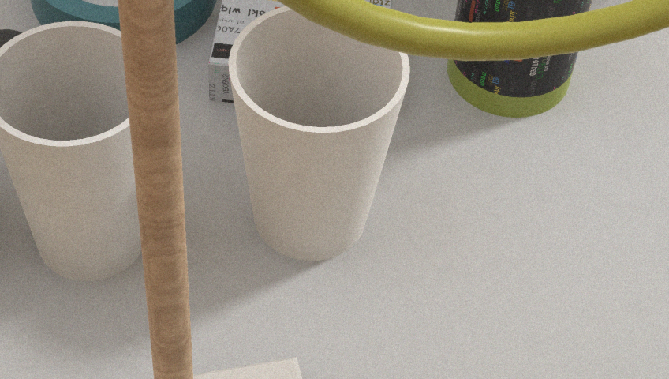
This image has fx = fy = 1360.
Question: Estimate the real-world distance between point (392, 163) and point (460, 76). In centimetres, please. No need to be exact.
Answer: 6 cm

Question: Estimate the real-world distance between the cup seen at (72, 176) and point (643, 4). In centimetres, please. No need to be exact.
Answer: 24 cm

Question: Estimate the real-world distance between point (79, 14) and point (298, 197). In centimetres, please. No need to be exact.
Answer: 18 cm

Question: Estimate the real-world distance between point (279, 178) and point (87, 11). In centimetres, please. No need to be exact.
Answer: 17 cm

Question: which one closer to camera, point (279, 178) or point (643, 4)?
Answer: point (643, 4)

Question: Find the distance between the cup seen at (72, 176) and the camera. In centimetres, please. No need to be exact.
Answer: 54 cm

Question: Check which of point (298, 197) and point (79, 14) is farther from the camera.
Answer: point (79, 14)

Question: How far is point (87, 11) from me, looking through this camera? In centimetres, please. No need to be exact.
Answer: 68 cm

